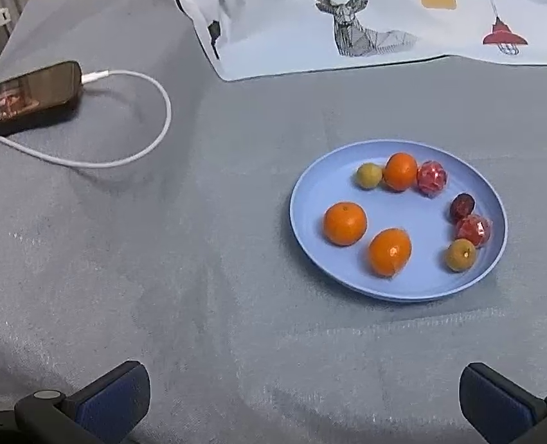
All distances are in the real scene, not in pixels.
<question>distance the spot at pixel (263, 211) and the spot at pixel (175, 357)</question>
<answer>The distance of the spot at pixel (263, 211) from the spot at pixel (175, 357) is about 19.1 centimetres.</answer>
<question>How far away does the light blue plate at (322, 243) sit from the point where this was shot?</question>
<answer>Along the camera's viewing axis, the light blue plate at (322, 243) is 41.3 centimetres out.</answer>
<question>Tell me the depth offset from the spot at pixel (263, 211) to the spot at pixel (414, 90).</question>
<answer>The depth offset of the spot at pixel (414, 90) relative to the spot at pixel (263, 211) is 12.8 centimetres.</answer>
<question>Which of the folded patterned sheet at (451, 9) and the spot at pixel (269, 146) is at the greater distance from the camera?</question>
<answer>Of the two, the folded patterned sheet at (451, 9) and the spot at pixel (269, 146), the farther is the folded patterned sheet at (451, 9).</answer>
